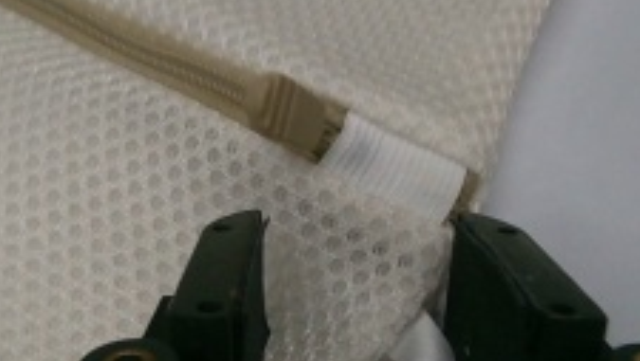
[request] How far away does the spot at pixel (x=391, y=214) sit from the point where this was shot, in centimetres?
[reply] Its depth is about 11.9 centimetres.
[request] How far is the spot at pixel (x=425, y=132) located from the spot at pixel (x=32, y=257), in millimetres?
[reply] I get 87 millimetres.
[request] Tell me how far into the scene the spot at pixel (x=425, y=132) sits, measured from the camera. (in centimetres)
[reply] 12.5 centimetres from the camera.
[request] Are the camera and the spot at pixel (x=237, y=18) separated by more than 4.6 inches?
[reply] Yep
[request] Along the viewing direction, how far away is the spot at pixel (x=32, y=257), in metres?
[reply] Roughly 0.130 metres.
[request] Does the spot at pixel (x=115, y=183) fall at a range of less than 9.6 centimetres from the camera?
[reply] Nope
